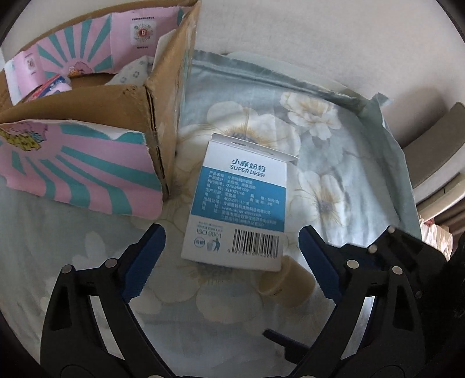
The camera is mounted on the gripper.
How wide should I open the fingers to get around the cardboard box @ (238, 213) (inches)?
2.8 inches
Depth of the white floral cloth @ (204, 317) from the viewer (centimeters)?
10.9 centimeters
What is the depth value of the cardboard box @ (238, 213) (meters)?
0.131 meters
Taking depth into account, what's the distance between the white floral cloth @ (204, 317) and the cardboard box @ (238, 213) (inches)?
3.3 inches
